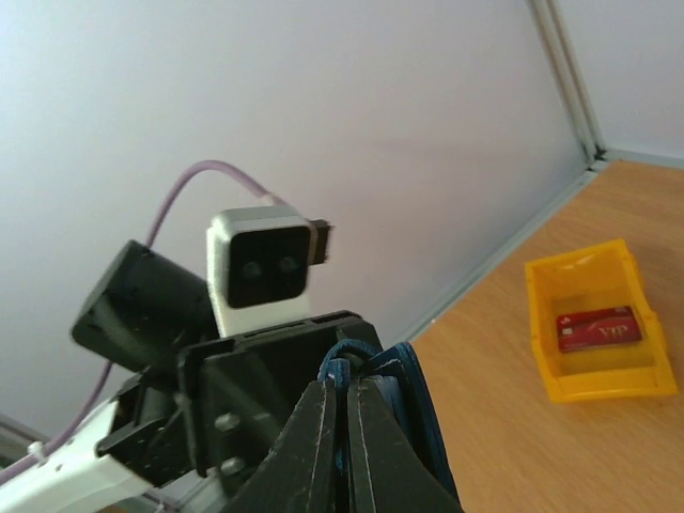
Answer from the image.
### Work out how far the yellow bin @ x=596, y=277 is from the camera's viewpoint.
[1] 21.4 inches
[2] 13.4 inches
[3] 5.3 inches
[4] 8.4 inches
[1]

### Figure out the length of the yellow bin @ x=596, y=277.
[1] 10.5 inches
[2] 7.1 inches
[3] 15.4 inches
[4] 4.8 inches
[2]

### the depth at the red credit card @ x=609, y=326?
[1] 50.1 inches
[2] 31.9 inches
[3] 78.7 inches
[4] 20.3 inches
[4]

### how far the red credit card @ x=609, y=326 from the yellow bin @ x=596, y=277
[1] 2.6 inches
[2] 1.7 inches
[1]

